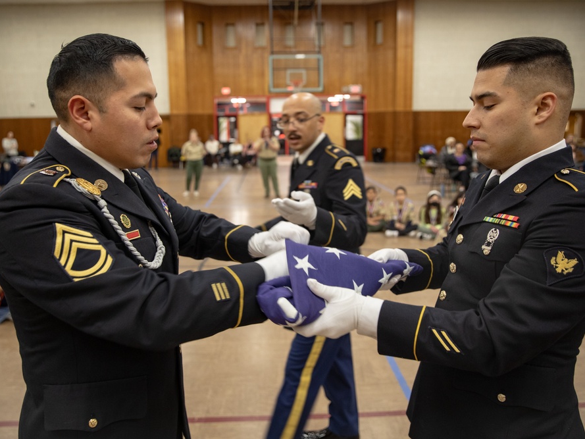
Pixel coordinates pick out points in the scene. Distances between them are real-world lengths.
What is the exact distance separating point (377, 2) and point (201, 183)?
41.7 ft

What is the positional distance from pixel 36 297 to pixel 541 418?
5.18 feet

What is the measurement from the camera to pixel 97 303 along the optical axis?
1.39 metres

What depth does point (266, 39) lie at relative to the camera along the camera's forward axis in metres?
23.0

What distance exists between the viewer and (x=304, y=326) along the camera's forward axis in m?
1.60

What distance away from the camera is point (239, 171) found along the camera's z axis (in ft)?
66.7

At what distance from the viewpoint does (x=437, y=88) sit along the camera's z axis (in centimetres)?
2197

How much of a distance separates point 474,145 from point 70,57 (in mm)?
1387

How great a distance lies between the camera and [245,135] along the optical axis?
924 inches

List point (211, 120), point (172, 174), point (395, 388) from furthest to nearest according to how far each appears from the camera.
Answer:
point (211, 120) → point (172, 174) → point (395, 388)

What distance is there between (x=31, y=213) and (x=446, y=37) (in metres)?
22.8

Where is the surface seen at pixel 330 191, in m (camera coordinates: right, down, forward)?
(0.27, -0.20, 3.46)

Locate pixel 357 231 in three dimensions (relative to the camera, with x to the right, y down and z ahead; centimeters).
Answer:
(42, 8, 322)

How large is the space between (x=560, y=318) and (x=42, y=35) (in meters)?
23.9

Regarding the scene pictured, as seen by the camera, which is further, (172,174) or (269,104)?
(269,104)

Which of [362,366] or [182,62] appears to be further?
[182,62]

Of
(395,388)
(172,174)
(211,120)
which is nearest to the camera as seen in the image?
(395,388)

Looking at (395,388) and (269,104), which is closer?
(395,388)

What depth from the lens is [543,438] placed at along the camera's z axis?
157 centimetres

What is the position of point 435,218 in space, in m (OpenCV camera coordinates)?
(2.61, -0.02, 9.05)

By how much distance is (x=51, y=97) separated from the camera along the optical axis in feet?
5.53

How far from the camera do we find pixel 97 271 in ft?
4.59

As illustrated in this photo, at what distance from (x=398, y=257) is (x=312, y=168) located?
5.11 feet
